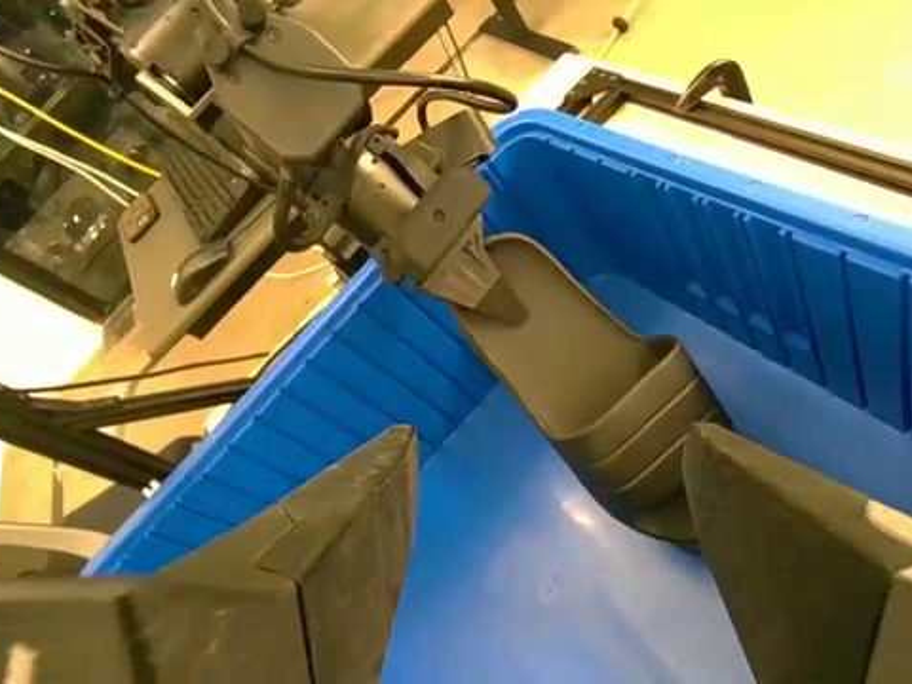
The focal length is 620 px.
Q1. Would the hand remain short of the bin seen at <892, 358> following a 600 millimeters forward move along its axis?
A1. no

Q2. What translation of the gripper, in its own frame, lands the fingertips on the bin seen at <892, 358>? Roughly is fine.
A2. 223 millimeters right, 82 millimeters down, 244 millimeters forward

